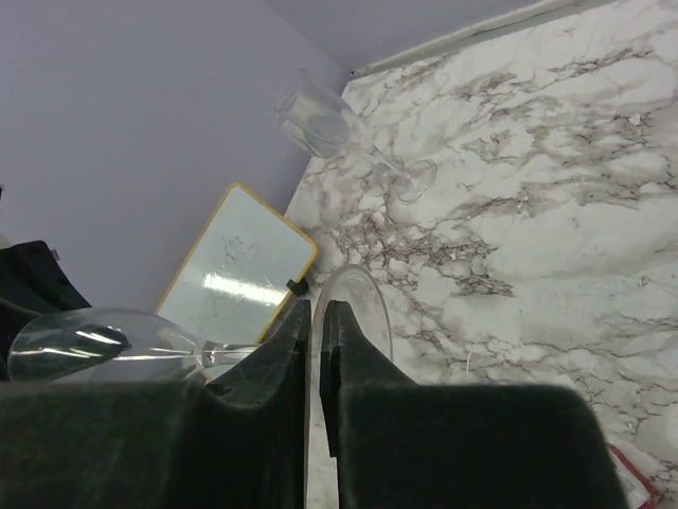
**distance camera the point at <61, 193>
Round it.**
Its depth is about 0.69 metres.

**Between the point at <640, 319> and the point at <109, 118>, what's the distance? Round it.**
My estimate is 0.78 metres.

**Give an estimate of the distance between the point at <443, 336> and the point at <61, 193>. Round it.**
It comes to 0.65 metres.

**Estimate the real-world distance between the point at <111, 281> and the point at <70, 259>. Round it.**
It's about 0.08 metres.

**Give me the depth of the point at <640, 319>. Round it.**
0.30 metres or so.

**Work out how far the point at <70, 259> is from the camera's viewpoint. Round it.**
0.71 metres.

